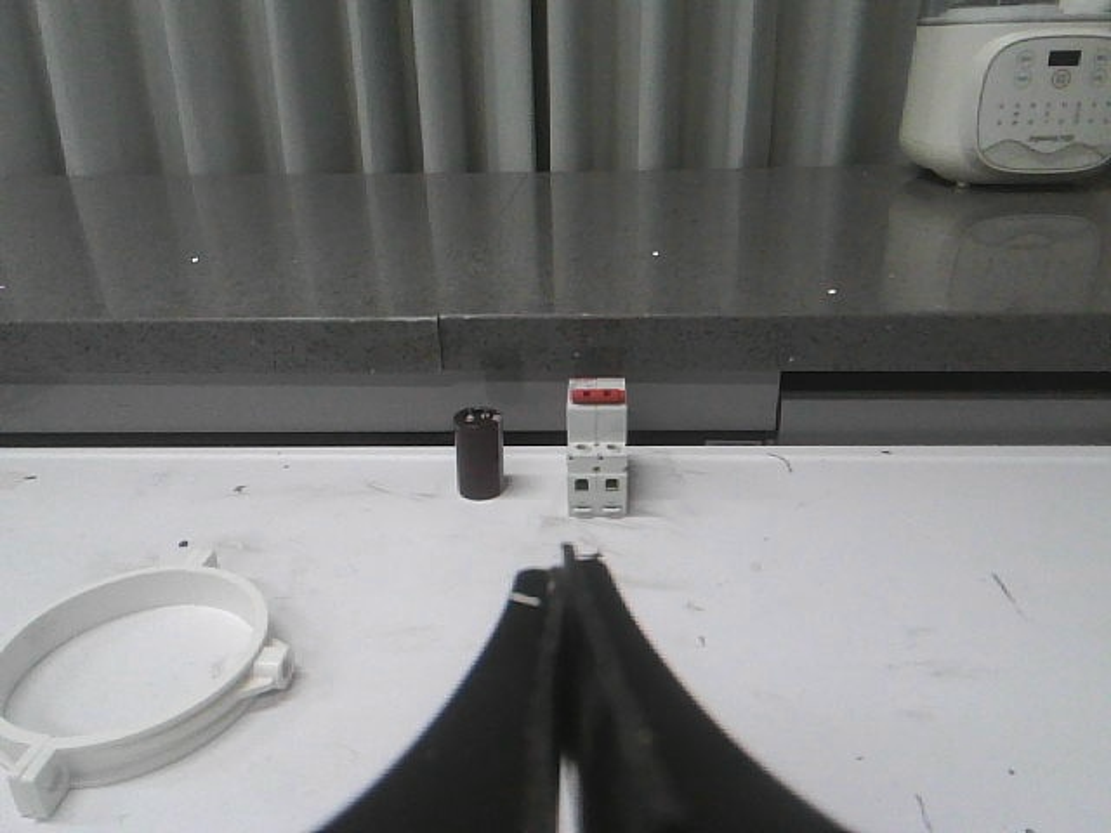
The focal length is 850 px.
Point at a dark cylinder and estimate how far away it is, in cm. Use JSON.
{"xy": [476, 424], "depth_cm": 51.2}
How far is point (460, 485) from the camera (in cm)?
53.2
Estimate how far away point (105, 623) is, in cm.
43.1
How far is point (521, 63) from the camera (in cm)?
110.0
